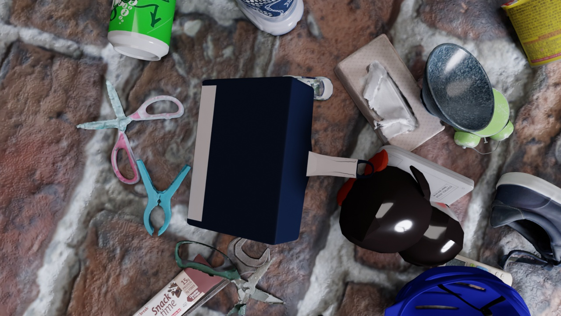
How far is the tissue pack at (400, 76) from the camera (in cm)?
63.2
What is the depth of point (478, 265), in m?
0.65
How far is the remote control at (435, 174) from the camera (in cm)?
63.0
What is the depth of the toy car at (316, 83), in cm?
64.4
